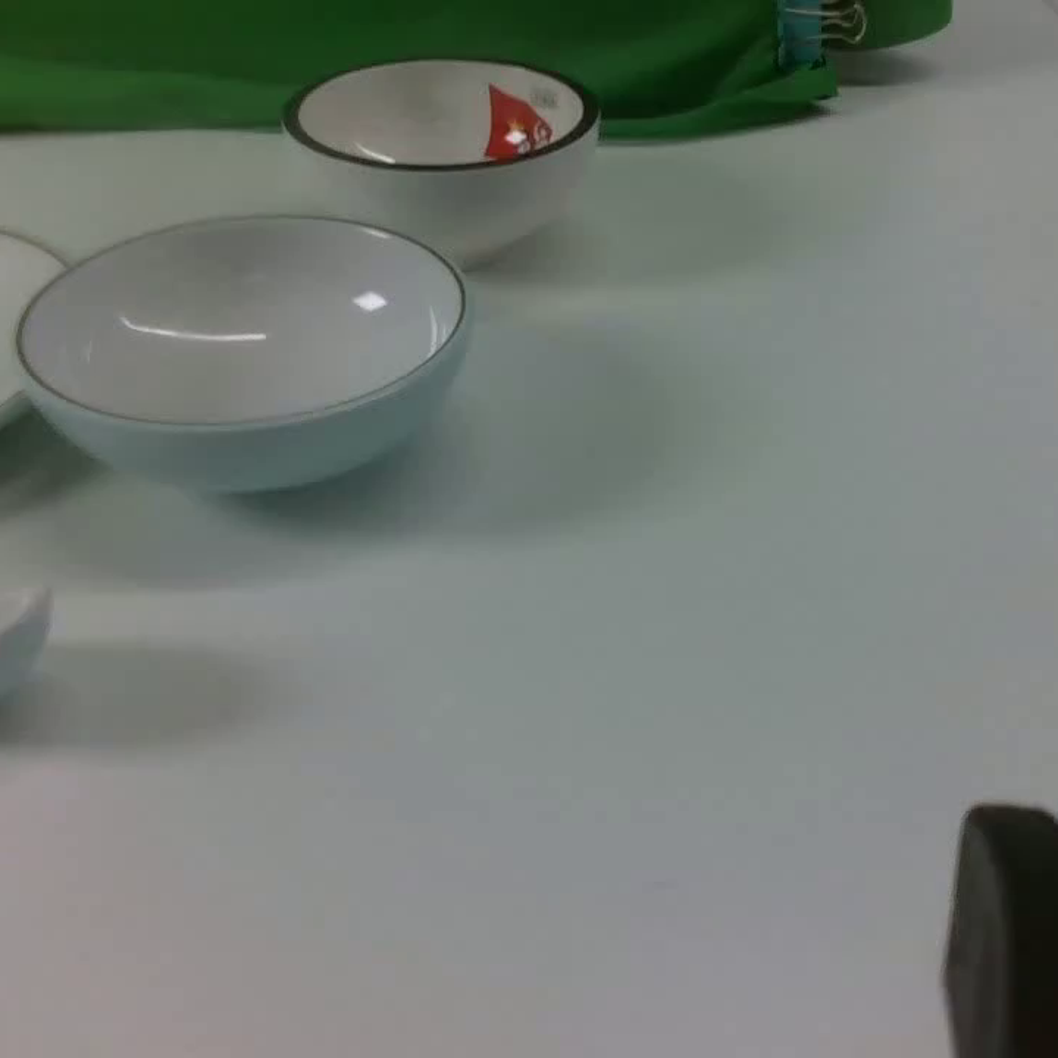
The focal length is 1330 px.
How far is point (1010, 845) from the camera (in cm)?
10.1
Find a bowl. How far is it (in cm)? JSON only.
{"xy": [238, 347], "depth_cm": 45.8}
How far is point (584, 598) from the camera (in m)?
0.358
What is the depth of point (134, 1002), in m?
0.264
